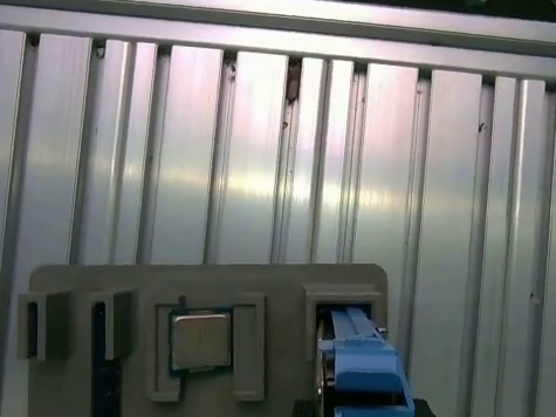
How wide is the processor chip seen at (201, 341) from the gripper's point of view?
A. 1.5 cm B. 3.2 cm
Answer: B
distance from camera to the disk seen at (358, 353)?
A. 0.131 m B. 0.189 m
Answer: A
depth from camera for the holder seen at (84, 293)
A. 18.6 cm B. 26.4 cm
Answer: B
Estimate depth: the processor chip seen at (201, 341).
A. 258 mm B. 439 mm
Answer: A
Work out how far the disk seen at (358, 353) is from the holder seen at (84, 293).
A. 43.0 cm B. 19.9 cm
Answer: B
